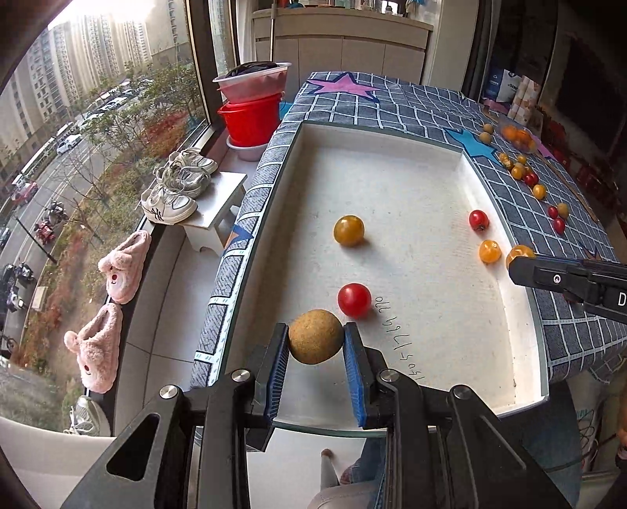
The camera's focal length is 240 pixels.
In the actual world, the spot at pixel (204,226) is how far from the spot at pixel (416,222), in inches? 26.1 inches.
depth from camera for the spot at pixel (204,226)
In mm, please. 693 millimeters.
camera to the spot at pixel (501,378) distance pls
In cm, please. 12.8 centimeters.
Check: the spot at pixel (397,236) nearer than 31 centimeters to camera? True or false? True.
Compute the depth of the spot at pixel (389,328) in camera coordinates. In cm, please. 15.1 centimeters.
